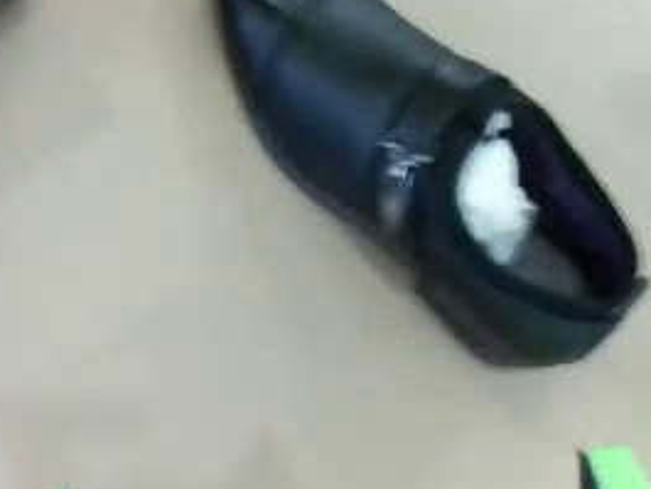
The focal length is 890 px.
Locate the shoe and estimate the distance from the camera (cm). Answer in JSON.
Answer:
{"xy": [416, 180], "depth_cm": 37.6}

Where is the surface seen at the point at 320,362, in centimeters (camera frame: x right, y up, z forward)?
(-0.2, -5.6, 42.5)

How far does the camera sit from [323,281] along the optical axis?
1.424ft

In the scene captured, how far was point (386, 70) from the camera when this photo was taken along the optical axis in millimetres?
397

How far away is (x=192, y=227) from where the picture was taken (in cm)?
42.2

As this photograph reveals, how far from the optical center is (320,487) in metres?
0.41

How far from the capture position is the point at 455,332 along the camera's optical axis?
0.44 meters

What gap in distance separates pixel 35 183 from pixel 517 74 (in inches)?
10.59

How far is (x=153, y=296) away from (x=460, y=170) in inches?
6.00

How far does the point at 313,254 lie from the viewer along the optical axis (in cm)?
43.6

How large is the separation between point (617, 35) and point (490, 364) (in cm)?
22.5

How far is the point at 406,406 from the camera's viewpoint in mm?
432

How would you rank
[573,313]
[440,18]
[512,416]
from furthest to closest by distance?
[440,18], [512,416], [573,313]

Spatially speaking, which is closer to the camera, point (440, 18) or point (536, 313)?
point (536, 313)

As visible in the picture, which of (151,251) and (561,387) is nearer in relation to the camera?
(151,251)

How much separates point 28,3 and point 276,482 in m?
0.27

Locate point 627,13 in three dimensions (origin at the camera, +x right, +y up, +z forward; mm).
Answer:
(190, 145, 528)

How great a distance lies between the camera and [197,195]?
42.6 centimetres
